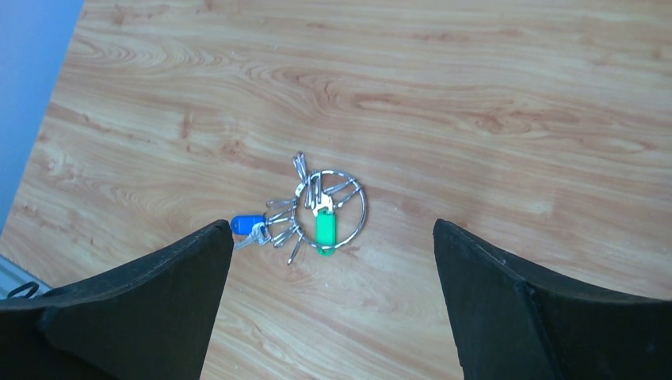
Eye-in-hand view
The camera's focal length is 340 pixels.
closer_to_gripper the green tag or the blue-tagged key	the green tag
